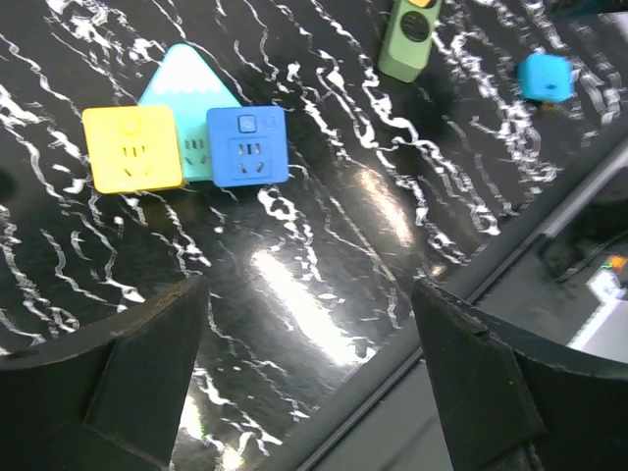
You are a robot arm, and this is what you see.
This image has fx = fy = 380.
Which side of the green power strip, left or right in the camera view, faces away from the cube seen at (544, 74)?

left

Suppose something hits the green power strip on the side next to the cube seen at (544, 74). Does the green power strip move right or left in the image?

left

